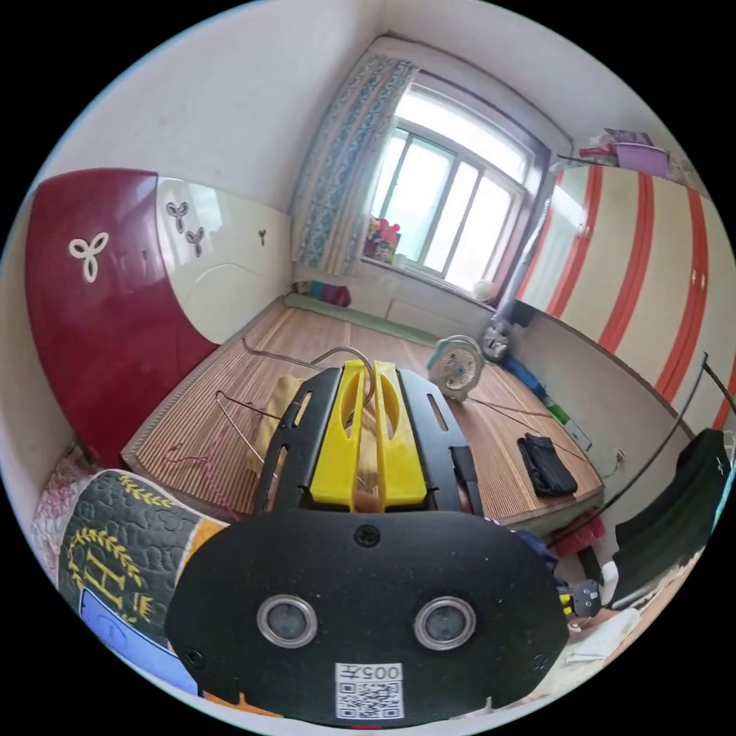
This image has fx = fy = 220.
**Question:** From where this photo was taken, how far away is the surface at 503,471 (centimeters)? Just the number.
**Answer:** 91.8

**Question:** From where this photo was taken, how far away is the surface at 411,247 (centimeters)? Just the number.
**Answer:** 235.7

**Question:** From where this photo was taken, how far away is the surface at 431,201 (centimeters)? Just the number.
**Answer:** 209.6

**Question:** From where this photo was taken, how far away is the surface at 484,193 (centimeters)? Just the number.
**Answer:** 205.2

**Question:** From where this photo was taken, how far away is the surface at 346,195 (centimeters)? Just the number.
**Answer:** 165.7

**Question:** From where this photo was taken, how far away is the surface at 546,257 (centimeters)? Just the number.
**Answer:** 156.1

